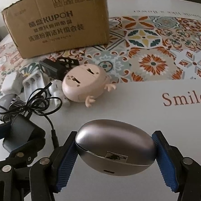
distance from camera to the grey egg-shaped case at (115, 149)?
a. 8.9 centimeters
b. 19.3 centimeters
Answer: a. 8.9 centimeters
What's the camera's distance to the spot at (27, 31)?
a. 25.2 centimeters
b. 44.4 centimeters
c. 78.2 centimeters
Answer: a. 25.2 centimeters
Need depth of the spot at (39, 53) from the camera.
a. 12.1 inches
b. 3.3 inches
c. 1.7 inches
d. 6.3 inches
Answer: a. 12.1 inches
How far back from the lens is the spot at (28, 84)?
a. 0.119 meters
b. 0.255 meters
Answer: b. 0.255 meters
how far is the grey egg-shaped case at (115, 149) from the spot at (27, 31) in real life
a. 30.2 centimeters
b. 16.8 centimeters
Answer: a. 30.2 centimeters
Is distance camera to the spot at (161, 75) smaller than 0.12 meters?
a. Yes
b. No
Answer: b. No
